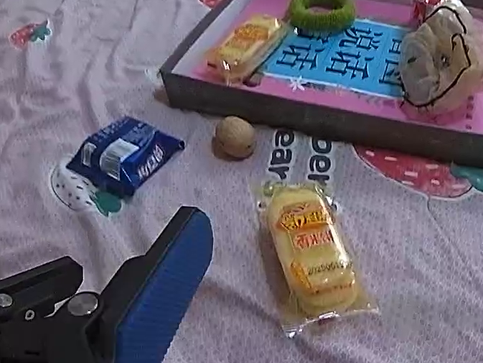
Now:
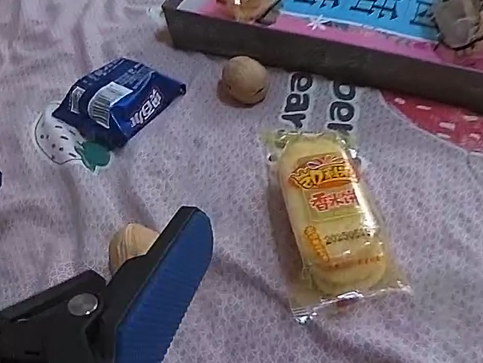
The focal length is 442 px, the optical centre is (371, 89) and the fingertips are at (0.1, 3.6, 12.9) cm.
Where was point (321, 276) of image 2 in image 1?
[305, 300]
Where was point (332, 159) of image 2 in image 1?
[312, 206]
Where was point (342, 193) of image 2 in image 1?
[320, 233]
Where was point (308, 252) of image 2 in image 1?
[294, 282]
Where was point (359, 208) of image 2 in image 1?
[335, 245]
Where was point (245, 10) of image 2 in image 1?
[233, 73]
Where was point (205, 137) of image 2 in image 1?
[203, 187]
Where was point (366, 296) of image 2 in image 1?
[342, 316]
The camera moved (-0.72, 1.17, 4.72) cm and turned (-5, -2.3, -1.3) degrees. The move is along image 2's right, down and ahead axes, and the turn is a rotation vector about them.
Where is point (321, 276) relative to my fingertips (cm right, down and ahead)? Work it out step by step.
Same point in image 1: (305, 300)
Lens distortion: too large to triangulate
Estimated depth ≈ 17.2 cm
Right of the camera ≈ -2.1 cm
Down from the camera ≈ 7.8 cm
From the fingertips = (right, down, depth) − fingertips = (-2.1, 7.8, 17.2) − (0.1, 3.6, 12.9) = (-2.2, 4.2, 4.3) cm
Between the fingers? no
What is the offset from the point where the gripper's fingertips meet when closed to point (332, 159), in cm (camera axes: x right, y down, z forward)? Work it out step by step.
Same point in image 1: (312, 206)
Lens distortion: small
With the camera's turn undone = (312, 206) rotated by (5, 2.3, 1.3) degrees = (329, 164)
Parallax in y = 164 − 159 = 5 px, too small to triangulate
Estimated depth ≈ 21.8 cm
Right of the camera = (x − centre x) × depth ÷ focal length = (332 − 371) × 21.8 ÷ 442 = -1.9 cm
Down from the camera = (y − centre y) × depth ÷ focal length = (159 − 89) × 21.8 ÷ 442 = 3.5 cm
From the fingertips = (right, down, depth) − fingertips = (-1.9, 3.5, 21.8) − (0.1, 3.6, 12.9) = (-2.0, -0.1, 8.9) cm
Between the fingers? no
